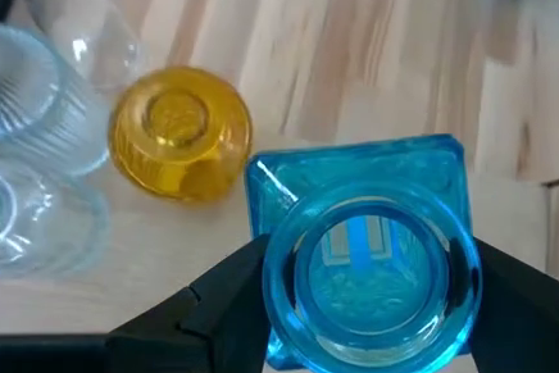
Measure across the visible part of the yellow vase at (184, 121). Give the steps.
True span ≈ 6.6 cm
Opposite edges: (160, 196), (201, 70)
Span in the image = √((201 - 160)² + (196 - 70)²) = 133 px
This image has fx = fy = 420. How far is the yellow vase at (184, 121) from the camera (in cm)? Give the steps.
Depth = focal length · true span / span in the image = 420 · 6.6 / 133 = 20.8 cm
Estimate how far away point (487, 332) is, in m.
0.085
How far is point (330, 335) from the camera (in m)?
0.084
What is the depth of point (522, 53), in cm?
42.2
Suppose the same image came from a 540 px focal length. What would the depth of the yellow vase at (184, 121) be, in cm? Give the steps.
Depth = focal length · true span / span in the image = 540 · 6.6 / 133 = 26.8 cm
